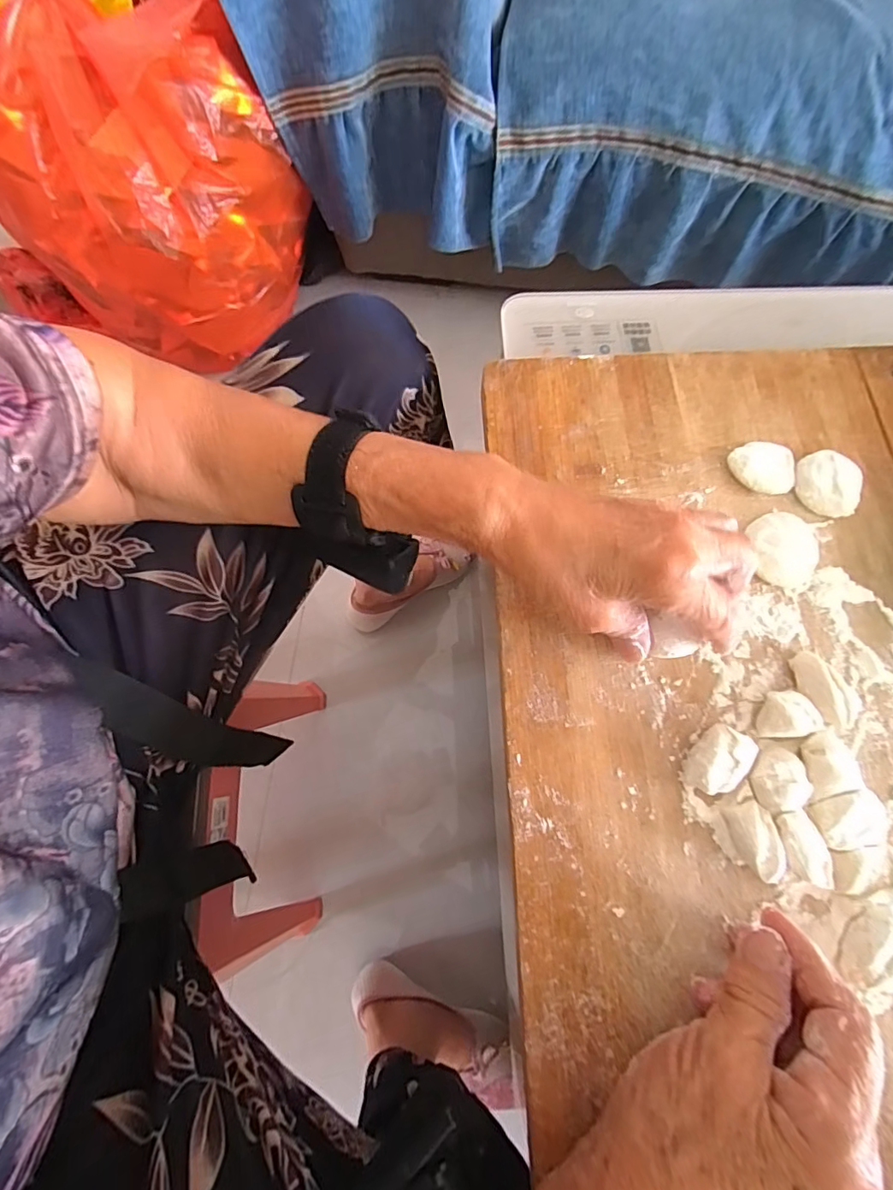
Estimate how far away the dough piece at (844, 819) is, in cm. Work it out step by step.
Edges: (818, 830), (886, 811)
Real size ~ 3.5 cm
Apparent size = sqrt((886 - 818)**2 + (830 - 811)**2) = 71 px
Focal length ~ 500 px
Depth = focal length * real size / apparent size = 500 * 3.5 / 71 = 24.6 cm
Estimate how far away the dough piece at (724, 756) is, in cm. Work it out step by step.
Edges: (736, 730), (701, 794)
Real size ~ 3.7 cm
Apparent size = sqrt((736 - 701)**2 + (794 - 730)**2) = 73 px
Depth = focal length * real size / apparent size = 500 * 3.7 / 73 = 25.3 cm
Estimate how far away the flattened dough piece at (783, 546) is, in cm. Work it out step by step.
Edges: (785, 512), (785, 591)
Real size ~ 4.7 cm
Apparent size = 591 - 512 = 79 px
Depth = focal length * real size / apparent size = 500 * 4.7 / 79 = 29.7 cm
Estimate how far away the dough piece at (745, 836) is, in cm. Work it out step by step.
Edges: (734, 802), (770, 885)
Real size ~ 4.4 cm
Apparent size = sqrt((770 - 734)**2 + (885 - 802)**2) = 90 px
Depth = focal length * real size / apparent size = 500 * 4.4 / 90 = 24.4 cm
